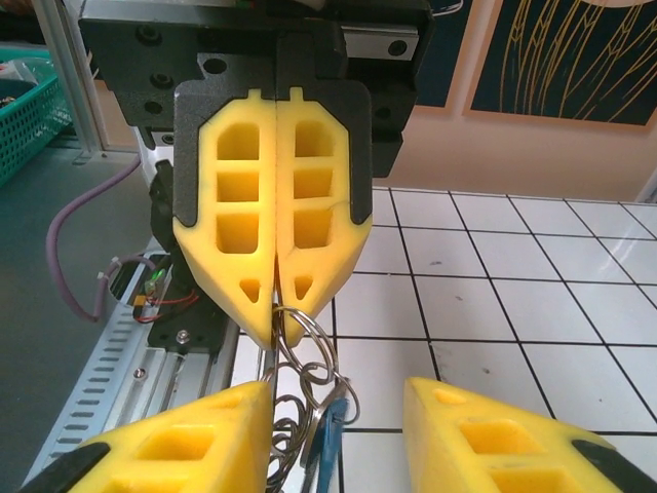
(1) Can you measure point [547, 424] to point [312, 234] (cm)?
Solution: 6.9
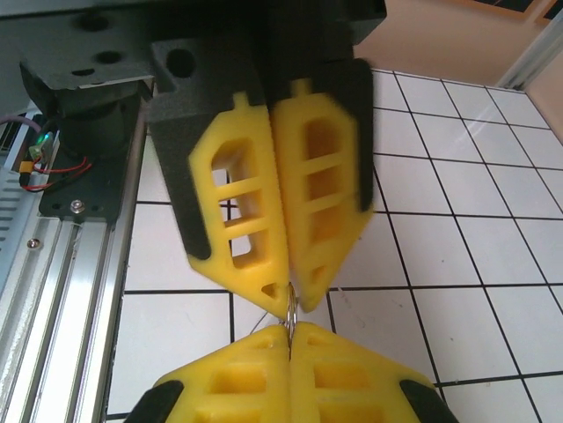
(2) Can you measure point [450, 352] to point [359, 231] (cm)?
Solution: 32.8
